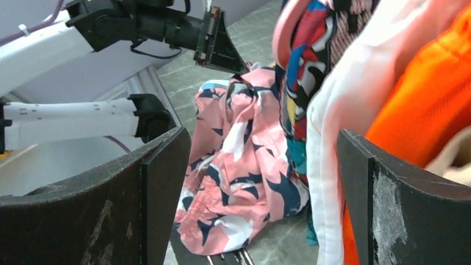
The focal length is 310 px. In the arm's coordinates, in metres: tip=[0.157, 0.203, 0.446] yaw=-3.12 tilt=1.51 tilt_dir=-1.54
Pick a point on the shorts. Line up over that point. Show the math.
Shorts: pixel (242, 159)
Where the gripper would land: (320, 243)
Offset right in the image ≈ -0.126 m
Offset up in the image ≈ 0.149 m
Image right, in the arm's axes = (cos(yaw), sin(yaw)) = (cos(-3.12), sin(-3.12)) = (-1.000, -0.022)
Image up, in the arm's axes = (-sin(yaw), cos(yaw)) = (0.022, -1.000)
Move = offset right * image right + offset up * image up = -0.126 * (-1.000, -0.022) + 0.149 * (0.022, -1.000) = (0.129, -0.146) m
Goal = tip + move = (0.157, 0.203) + (0.129, -0.146) = (0.286, 0.057) m
Distance to move = sqrt(0.129^2 + (-0.146)^2) = 0.195 m
Lined up before the move (within 0.02 m)? 0.195 >= 0.02, so no
